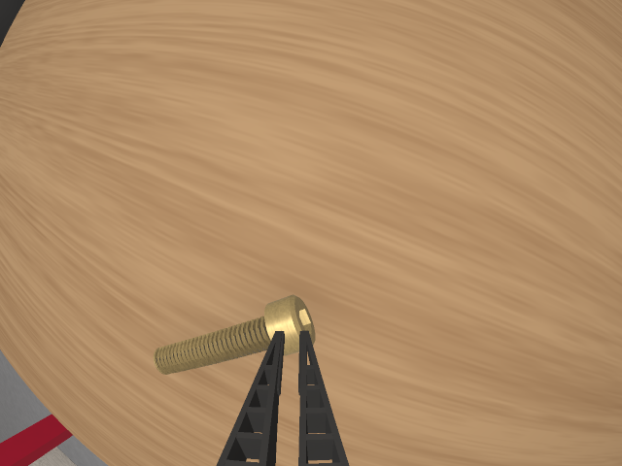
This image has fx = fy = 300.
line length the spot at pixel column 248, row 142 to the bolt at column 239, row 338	11.6 cm
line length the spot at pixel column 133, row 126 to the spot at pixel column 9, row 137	26.0 cm
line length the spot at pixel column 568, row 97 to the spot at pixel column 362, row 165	16.4 cm
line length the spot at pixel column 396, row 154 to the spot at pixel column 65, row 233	27.6 cm
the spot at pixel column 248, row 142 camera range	17.4 cm
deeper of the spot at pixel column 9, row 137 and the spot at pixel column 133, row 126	The spot at pixel column 9, row 137
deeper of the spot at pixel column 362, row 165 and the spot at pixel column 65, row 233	The spot at pixel column 65, row 233
